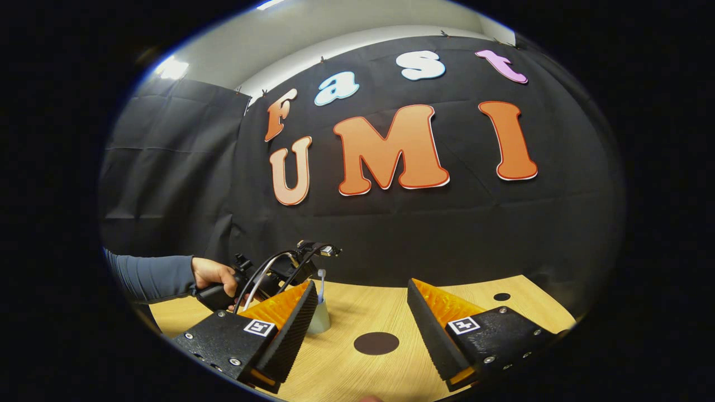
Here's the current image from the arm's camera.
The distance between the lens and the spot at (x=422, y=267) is 503mm.
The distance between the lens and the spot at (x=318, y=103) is 661mm.
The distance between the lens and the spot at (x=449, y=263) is 464mm.
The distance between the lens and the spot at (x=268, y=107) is 852mm.
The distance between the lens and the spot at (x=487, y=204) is 403mm.
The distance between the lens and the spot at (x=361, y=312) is 395mm.
